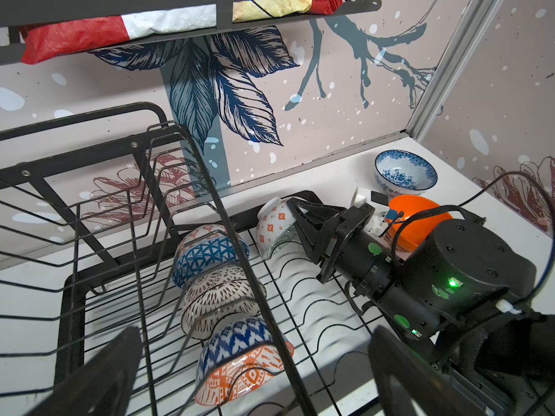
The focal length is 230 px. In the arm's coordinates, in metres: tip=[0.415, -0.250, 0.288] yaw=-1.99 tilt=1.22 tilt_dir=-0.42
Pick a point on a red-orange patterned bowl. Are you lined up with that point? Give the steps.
Red-orange patterned bowl: at (237, 363)
Spot straight below the gripper: (251, 403)
Gap right in the image ≈ -0.014 m
Gap up in the image ≈ 0.021 m
Image right, in the arm's axes = (cos(yaw), sin(yaw)) = (cos(-1.99), sin(-1.99)) = (-0.407, -0.913)
Image up, in the arm's axes = (-sin(yaw), cos(yaw)) = (0.913, -0.407)
Move = gap right × image right + gap up × image up = -0.014 × (-0.407, -0.913) + 0.021 × (0.913, -0.407) = (0.025, 0.004) m
New position = tip + move = (0.415, -0.250) + (0.025, 0.004) = (0.440, -0.246) m
Length of the move = √(0.025² + 0.004²) = 0.025 m
Lined up (within 0.02 m)? 0.025 ≥ 0.02, so no
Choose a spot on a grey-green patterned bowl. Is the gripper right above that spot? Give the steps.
Grey-green patterned bowl: at (272, 222)
Spot straight below the gripper: (251, 403)
Gap right in the image ≈ 0.030 m
Gap up in the image ≈ 0.186 m
Image right, in the arm's axes = (cos(yaw), sin(yaw)) = (cos(-1.99), sin(-1.99)) = (-0.407, -0.913)
Image up, in the arm's axes = (-sin(yaw), cos(yaw)) = (0.913, -0.407)
Move = gap right × image right + gap up × image up = 0.030 × (-0.407, -0.913) + 0.186 × (0.913, -0.407) = (0.158, -0.103) m
New position = tip + move = (0.415, -0.250) + (0.158, -0.103) = (0.573, -0.353) m
Length of the move = √(0.158² + (-0.103)²) = 0.189 m
Lined up (within 0.02 m)? 0.189 ≥ 0.02, so no
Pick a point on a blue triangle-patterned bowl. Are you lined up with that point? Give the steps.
Blue triangle-patterned bowl: at (206, 252)
Spot straight below the gripper: (251, 403)
Gap right in the image ≈ -0.060 m
Gap up in the image ≈ 0.140 m
Image right, in the arm's axes = (cos(yaw), sin(yaw)) = (cos(-1.99), sin(-1.99)) = (-0.407, -0.913)
Image up, in the arm's axes = (-sin(yaw), cos(yaw)) = (0.913, -0.407)
Move = gap right × image right + gap up × image up = -0.060 × (-0.407, -0.913) + 0.140 × (0.913, -0.407) = (0.152, -0.002) m
New position = tip + move = (0.415, -0.250) + (0.152, -0.002) = (0.567, -0.252) m
Length of the move = √(0.152² + (-0.002)²) = 0.152 m
Lined up (within 0.02 m)? 0.152 ≥ 0.02, so no
